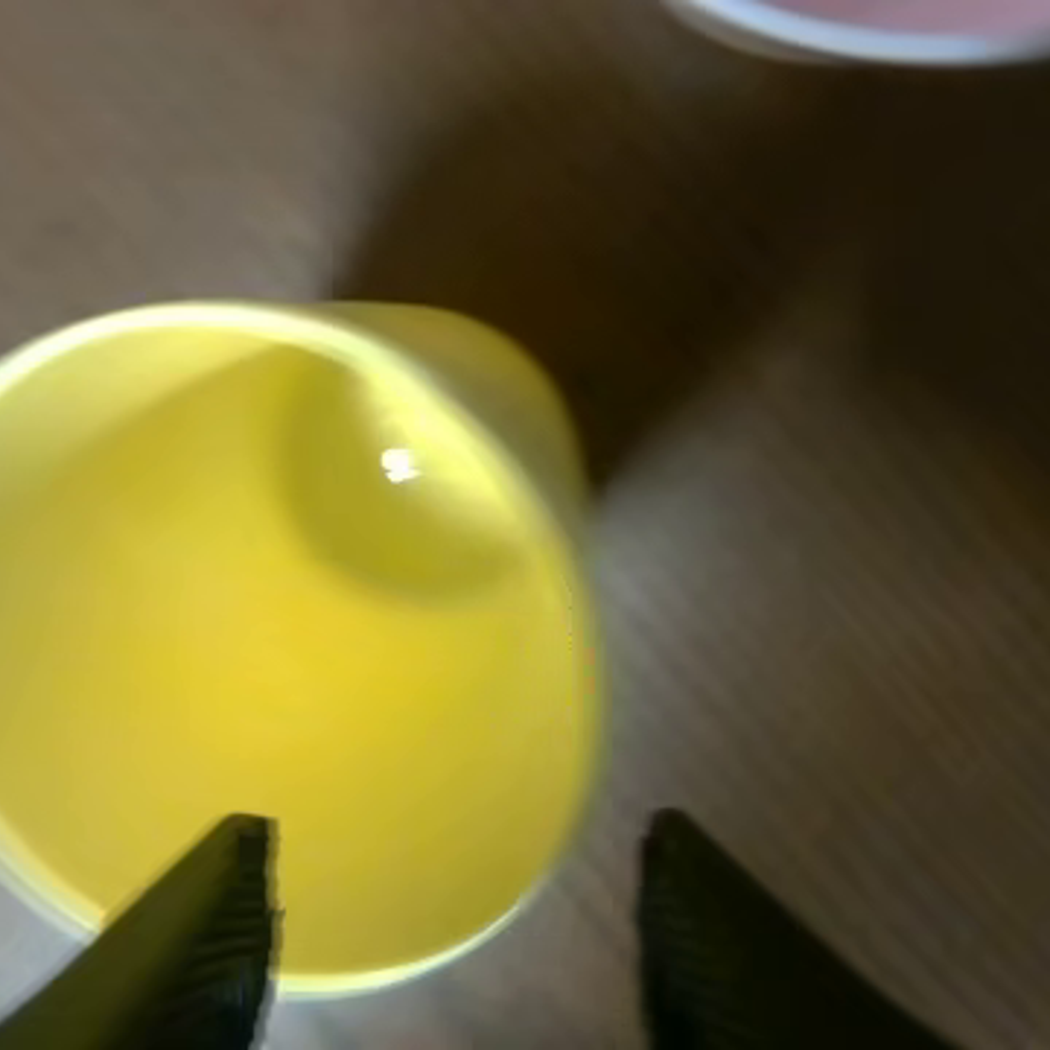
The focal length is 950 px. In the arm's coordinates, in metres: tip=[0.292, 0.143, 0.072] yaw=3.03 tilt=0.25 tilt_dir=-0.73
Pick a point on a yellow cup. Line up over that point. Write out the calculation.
Yellow cup: pixel (266, 479)
Where the gripper would land: (512, 605)
Error right in the image: about -0.041 m
Error up in the image: about 0.021 m
Image right, in the arm's axes = (cos(yaw), sin(yaw)) = (cos(3.03), sin(3.03)) = (-0.994, 0.111)
Image up, in the arm's axes = (-sin(yaw), cos(yaw)) = (-0.111, -0.994)
Move = error right * image right + error up * image up = -0.041 * (-0.994, 0.111) + 0.021 * (-0.111, -0.994) = (0.038, -0.025) m
New position = tip + move = (0.292, 0.143) + (0.038, -0.025) = (0.330, 0.118) m
Length of the move = sqrt(0.038^2 + (-0.025)^2) = 0.045 m
Lined up before the move (within 0.02 m)? 0.045 >= 0.02, so no
